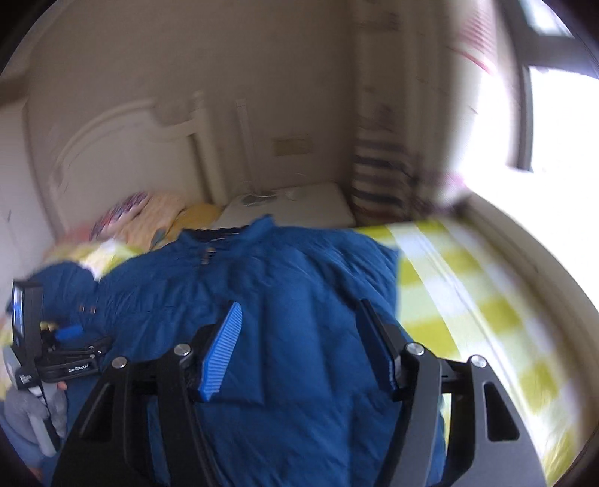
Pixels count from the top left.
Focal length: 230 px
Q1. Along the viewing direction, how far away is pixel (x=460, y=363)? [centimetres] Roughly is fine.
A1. about 7 centimetres

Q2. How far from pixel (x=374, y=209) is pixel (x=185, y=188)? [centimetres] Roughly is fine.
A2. about 85 centimetres

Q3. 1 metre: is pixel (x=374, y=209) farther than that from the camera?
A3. no

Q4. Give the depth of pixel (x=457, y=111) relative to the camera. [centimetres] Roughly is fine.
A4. about 25 centimetres

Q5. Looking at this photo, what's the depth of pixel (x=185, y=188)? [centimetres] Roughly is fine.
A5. about 99 centimetres

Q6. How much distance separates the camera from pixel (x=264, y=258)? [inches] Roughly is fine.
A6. about 12 inches

